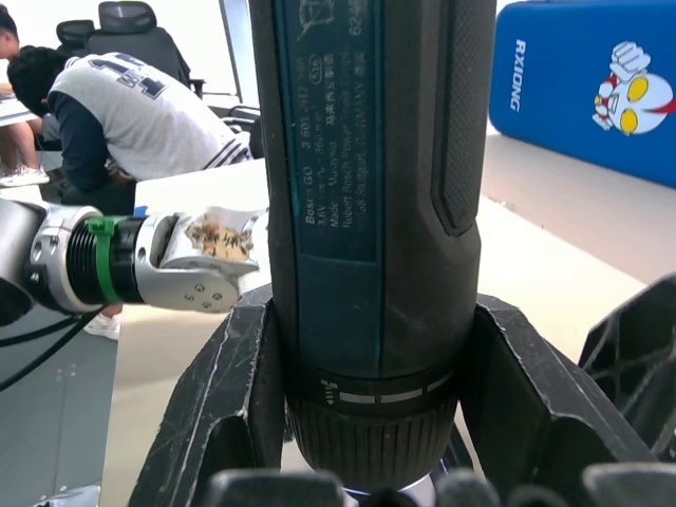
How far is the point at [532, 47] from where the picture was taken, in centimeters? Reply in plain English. The camera depth at the point at [532, 47] is 57.9 cm.
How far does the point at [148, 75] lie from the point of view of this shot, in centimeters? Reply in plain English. From the viewpoint of this photo, the point at [148, 75] is 130.7 cm away.
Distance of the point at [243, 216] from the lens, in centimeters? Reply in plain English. By my estimate, the point at [243, 216] is 25.0 cm from the camera.
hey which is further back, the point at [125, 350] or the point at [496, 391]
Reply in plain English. Of the pair the point at [125, 350] and the point at [496, 391], the one farther out is the point at [125, 350].
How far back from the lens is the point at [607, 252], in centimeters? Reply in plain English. The z-distance from the camera to the point at [607, 252] is 36.4 cm.
